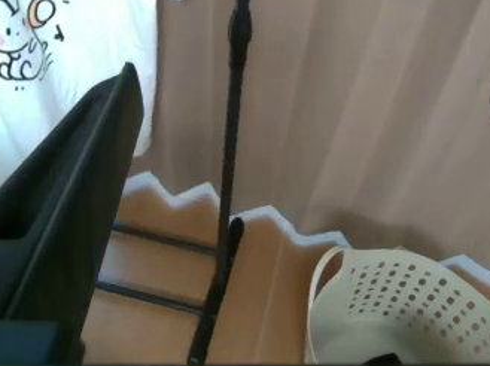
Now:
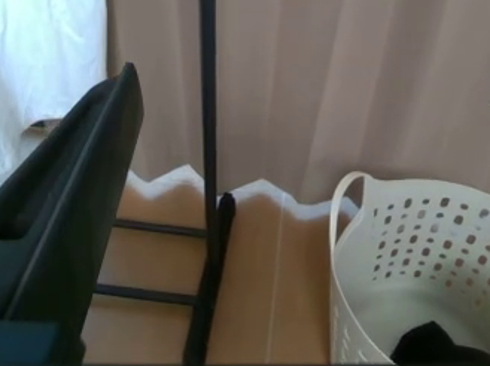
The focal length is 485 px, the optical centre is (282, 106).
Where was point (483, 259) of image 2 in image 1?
[438, 314]
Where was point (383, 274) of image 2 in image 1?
[357, 310]
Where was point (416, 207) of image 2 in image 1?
[388, 268]
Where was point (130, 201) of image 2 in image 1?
[155, 212]
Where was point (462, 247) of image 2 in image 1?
[423, 301]
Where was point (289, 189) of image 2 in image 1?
[291, 220]
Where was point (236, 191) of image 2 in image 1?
[246, 213]
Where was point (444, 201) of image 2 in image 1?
[411, 267]
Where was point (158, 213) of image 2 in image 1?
[178, 225]
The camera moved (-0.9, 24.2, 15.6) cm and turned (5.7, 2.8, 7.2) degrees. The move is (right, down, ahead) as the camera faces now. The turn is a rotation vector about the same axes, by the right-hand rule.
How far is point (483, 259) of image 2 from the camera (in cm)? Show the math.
Same point in image 1: (438, 314)
Lens distortion: small
Corrected for the turn = (438, 314) rotated by (-5.7, -2.8, -7.2) degrees = (447, 349)
Shift in y = 349 - 259 = 90 px
Pixels from centre = 349 - 106 = 243 px
Depth = (focal length * move down - pixels from centre * move ahead) / shift = (485 * 24.2 - 243 * 15.6) / 90 = (11737 - 3790.8) / 90 = 7946.2 / 90 = 88.3 cm
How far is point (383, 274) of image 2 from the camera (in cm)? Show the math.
Same point in image 1: (357, 310)
Lens distortion: small
Corrected for the turn = (357, 310) rotated by (-5.7, -2.8, -7.2) degrees = (365, 357)
Shift in y = 357 - 274 = 83 px
Pixels from centre = 357 - 106 = 251 px
Depth = (focal length * move down - pixels from centre * move ahead) / shift = (485 * 24.2 - 251 * 15.6) / 83 = (11737 - 3915.6) / 83 = 7821.4 / 83 = 94.2 cm
